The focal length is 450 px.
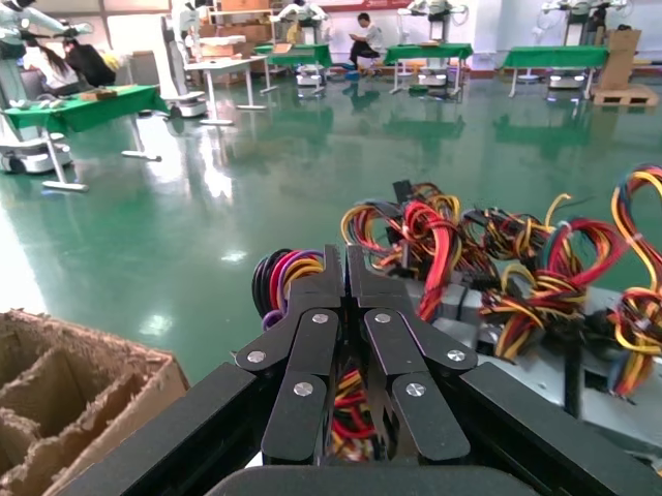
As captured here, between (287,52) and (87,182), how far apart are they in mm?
5226

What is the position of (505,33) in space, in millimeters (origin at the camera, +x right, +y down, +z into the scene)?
(2907, -3592, 7650)

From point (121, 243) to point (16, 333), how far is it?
8.520ft

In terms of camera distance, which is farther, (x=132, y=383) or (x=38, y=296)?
(x=38, y=296)

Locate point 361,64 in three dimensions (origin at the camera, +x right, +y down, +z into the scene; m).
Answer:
(0.606, -3.706, 9.156)

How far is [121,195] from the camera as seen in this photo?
146.04 inches

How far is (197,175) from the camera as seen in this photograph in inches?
159.44

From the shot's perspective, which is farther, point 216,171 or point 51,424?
point 216,171

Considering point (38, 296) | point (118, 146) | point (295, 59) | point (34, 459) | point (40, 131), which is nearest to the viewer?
point (34, 459)

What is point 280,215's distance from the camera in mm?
3183

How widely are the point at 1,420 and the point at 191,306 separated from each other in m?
1.873

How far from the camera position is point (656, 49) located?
664.0cm

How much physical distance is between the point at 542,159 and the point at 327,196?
84.77 inches

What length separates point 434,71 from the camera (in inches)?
285.76

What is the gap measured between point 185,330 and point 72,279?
0.970 m

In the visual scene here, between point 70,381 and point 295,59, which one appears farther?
point 295,59

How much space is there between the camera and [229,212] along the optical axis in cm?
325.4

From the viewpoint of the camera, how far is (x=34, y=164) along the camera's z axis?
4.371 m

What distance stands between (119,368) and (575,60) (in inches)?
269.27

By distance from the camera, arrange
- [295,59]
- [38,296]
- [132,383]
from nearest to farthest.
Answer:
[132,383], [38,296], [295,59]

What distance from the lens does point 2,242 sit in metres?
3.029

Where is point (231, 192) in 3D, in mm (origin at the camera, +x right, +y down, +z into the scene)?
(-809, -447, 3623)

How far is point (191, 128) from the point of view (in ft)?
18.659
